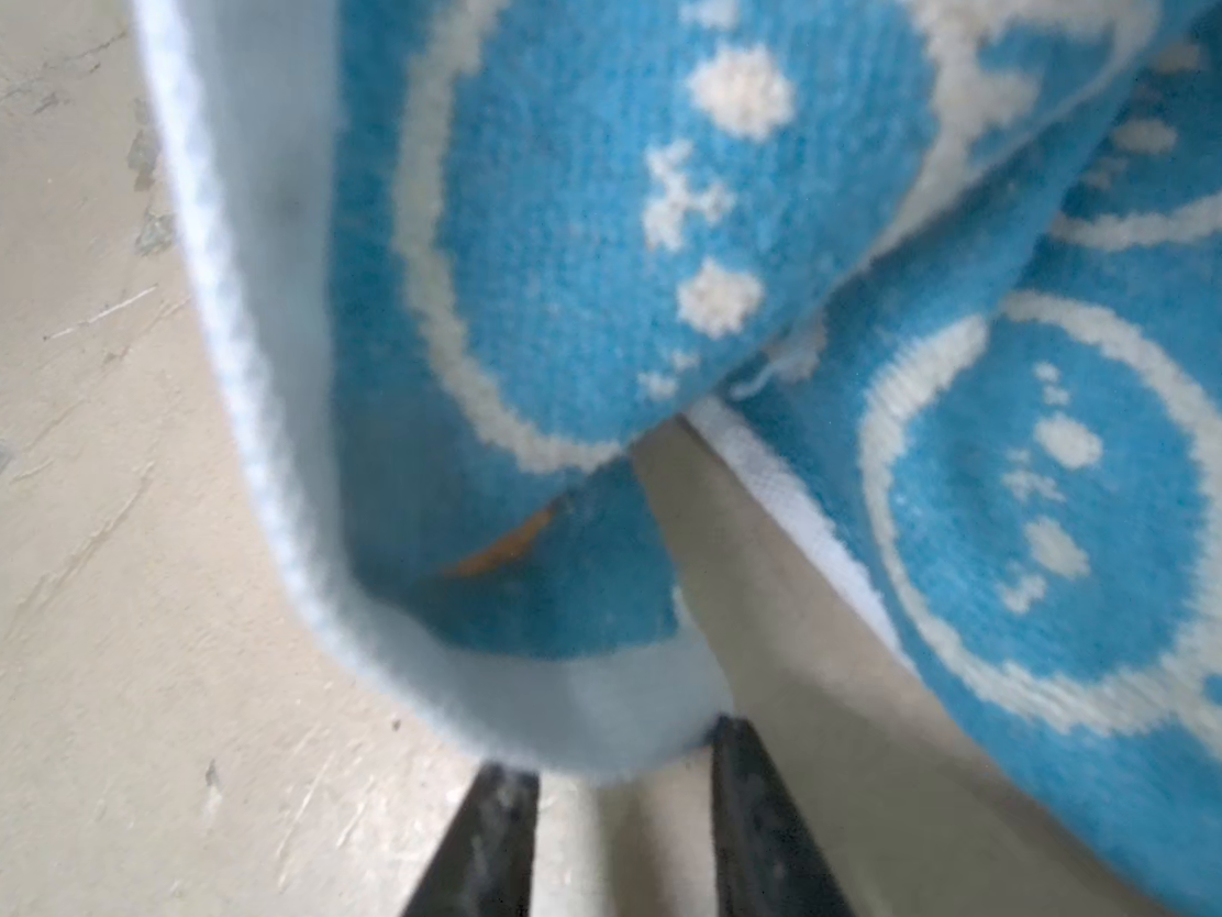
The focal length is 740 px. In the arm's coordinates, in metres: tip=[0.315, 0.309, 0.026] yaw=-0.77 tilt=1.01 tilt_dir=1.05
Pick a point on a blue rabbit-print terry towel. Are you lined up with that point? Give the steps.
Blue rabbit-print terry towel: pixel (875, 81)
Spot straight below the gripper: (645, 774)
Gap right in the image ≈ 0.042 m
Gap up in the image ≈ 0.042 m
Image right, in the arm's axes = (cos(yaw), sin(yaw)) = (cos(-0.77), sin(-0.77)) = (0.718, -0.696)
Image up, in the arm's axes = (-sin(yaw), cos(yaw)) = (0.696, 0.718)
Move = gap right × image right + gap up × image up = 0.042 × (0.718, -0.696) + 0.042 × (0.696, 0.718) = (0.059, 0.001) m
Target = tip + move = (0.315, 0.309) + (0.059, 0.001) = (0.374, 0.310) m
Distance to move = √(0.059² + 0.001²) = 0.059 m
Lined up (within 0.02 m)? 0.059 ≥ 0.02, so no
